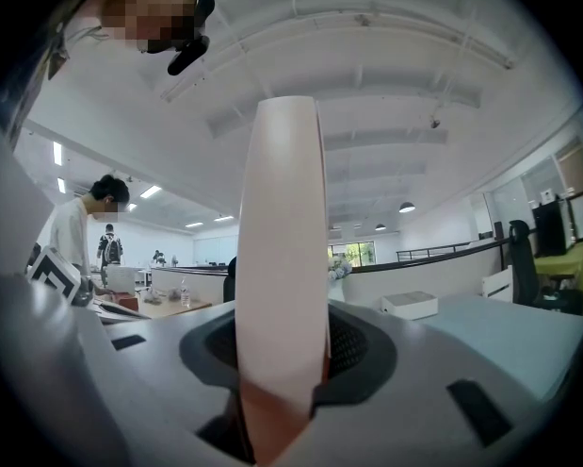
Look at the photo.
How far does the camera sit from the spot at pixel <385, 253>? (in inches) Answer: 218 in
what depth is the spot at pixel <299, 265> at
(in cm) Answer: 7 cm
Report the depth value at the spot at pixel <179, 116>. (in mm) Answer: 1642 mm
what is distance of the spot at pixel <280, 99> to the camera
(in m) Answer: 0.09 m
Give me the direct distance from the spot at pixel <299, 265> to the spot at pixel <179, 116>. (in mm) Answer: 3246 mm
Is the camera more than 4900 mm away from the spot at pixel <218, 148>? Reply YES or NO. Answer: NO
